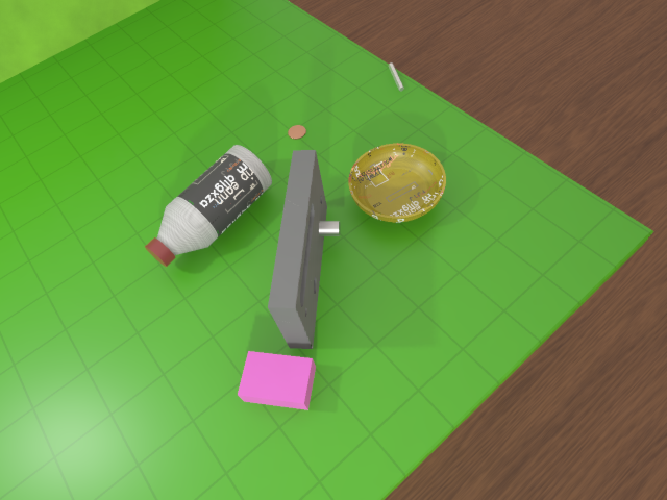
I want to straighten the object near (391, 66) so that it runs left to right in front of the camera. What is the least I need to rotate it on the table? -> 78°
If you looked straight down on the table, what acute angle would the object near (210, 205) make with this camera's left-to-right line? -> 51°
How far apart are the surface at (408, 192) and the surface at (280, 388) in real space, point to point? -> 25.1 cm
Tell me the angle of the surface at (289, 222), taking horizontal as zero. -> 0°
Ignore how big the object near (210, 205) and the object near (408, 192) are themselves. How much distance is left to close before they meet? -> 8.7 cm
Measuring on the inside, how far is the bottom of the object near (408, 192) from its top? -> 2.2 cm
